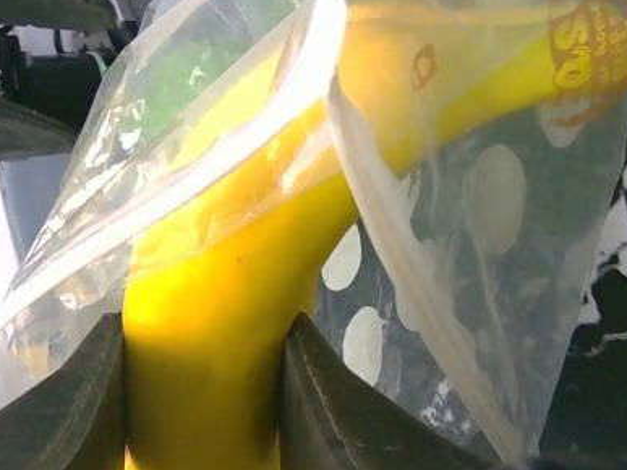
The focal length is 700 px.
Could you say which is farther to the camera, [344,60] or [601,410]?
[601,410]

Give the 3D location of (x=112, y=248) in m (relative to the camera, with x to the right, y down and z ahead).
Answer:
(-0.036, 0.002, 0.123)

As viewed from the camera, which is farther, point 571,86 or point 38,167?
point 38,167

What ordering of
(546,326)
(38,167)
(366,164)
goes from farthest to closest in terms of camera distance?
(38,167), (546,326), (366,164)

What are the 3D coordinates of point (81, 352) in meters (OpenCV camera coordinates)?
(-0.038, 0.019, 0.112)

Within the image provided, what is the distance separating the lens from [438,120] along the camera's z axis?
11.8cm

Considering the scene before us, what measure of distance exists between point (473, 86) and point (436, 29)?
11 millimetres

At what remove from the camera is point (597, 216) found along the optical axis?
0.19 meters

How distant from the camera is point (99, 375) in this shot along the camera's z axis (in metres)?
0.10

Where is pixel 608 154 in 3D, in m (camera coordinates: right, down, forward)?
(0.072, -0.020, 0.184)

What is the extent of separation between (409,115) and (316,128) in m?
0.01

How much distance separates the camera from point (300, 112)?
0.370 ft

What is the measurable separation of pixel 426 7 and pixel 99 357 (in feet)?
0.26

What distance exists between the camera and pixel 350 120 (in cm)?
11.2

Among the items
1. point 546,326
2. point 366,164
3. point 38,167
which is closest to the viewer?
point 366,164

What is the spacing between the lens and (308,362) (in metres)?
0.11

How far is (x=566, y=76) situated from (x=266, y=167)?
5.6 cm

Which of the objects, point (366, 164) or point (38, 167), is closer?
point (366, 164)

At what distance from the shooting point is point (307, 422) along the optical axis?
0.299 ft

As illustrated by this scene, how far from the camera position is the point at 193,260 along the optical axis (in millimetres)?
115

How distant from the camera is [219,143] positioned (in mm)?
116

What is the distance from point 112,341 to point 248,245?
0.03m
